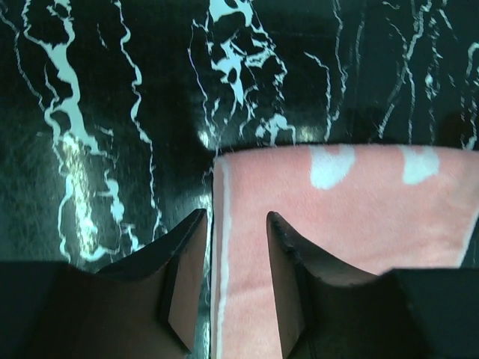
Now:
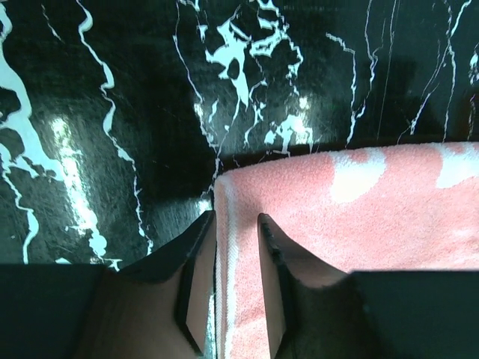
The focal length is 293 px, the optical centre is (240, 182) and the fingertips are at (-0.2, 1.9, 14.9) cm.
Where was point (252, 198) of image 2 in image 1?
[243, 176]
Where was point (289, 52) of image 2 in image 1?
[275, 65]
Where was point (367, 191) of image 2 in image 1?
[342, 181]
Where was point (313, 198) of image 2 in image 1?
[294, 182]
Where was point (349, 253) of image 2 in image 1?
[329, 238]
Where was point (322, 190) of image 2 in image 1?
[303, 176]
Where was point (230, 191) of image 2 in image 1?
[226, 169]
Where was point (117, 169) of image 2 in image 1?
[138, 148]
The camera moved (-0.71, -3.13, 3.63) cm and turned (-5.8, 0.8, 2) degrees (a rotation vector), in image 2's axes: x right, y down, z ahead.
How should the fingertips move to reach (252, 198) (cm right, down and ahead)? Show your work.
Same point in image 1: (243, 176)
Lens distortion: small
With the camera's turn undone = (243, 176) rotated by (5.8, -0.8, -2) degrees = (238, 146)
Parallax in y = 146 - 198 = -52 px
Pixels from centre = 146 - 182 = -36 px
Depth = (focal length * move down - pixels from centre * move ahead) / parallax = (293 * (-3.13) - (-36) * 3.63) / (-52) = (-917.09 - (-130.68)) / (-52) = -786.41 / (-52) = 15.1 cm
Right of the camera = (x - centre x) * depth / focal length = (252 - 240) * 15.1 / 293 = 0.6 cm
Down from the camera = (y - centre y) * depth / focal length = (198 - 182) * 15.1 / 293 = 0.8 cm
Offset = (right, down, depth) - fingertips = (0.6, 0.8, 15.1) - (-0.2, 1.9, 14.9) = (0.8, -1.1, 0.2) cm
If I closed now, would that point be between the fingertips? maybe
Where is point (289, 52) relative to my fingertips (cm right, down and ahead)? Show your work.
Same point in image 1: (275, 65)
Lens distortion: small
With the camera's turn undone = (275, 65) rotated by (5.8, -0.8, -2) degrees = (268, 28)
Parallax in y = 28 - 52 = -24 px
Pixels from centre = 28 - 182 = -154 px
Depth = (focal length * move down - pixels from centre * move ahead) / parallax = (293 * (-3.13) - (-154) * 3.63) / (-24) = (-917.09 - (-559.02)) / (-24) = -358.07 / (-24) = 14.9 cm
Right of the camera = (x - centre x) * depth / focal length = (289 - 240) * 14.9 / 293 = 2.5 cm
Down from the camera = (y - centre y) * depth / focal length = (52 - 182) * 14.9 / 293 = -6.6 cm
Offset = (right, down, depth) - fingertips = (2.5, -6.6, 14.9) - (-0.2, 1.9, 14.9) = (2.7, -8.5, 0.0) cm
If I closed now, would that point be between the fingertips? no
